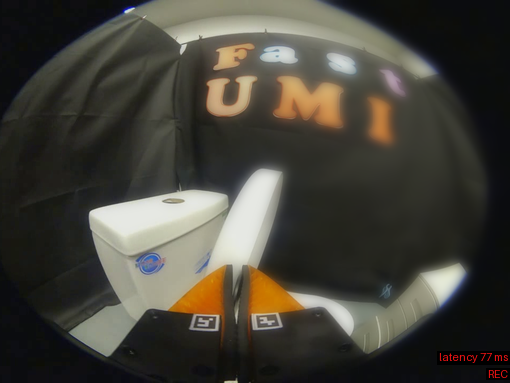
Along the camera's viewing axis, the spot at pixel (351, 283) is 109.5 cm out.
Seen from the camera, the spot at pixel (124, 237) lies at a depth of 19.0 cm.
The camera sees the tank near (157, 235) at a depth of 25.5 cm.
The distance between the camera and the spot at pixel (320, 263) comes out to 116.8 cm.
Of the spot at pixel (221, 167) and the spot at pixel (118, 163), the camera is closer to the spot at pixel (118, 163).
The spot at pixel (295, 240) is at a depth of 120.1 cm.
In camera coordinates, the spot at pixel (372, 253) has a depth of 100.2 cm.
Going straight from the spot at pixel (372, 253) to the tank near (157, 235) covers 140.1 cm.
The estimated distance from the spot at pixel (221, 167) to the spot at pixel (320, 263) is 117.2 cm.
